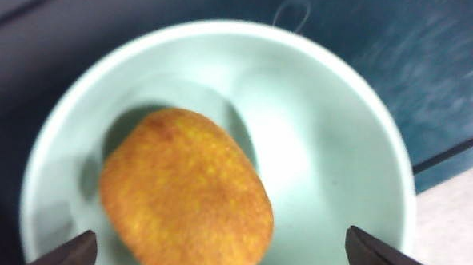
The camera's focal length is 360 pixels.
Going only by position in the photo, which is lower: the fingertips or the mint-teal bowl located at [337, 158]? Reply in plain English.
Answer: In the photo, the fingertips appear lower than the mint-teal bowl located at [337, 158].
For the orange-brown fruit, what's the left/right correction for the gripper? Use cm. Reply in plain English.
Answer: Estimate: 1.4 cm left.
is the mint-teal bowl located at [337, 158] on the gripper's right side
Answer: Yes
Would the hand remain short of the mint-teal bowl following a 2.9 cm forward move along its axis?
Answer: Yes
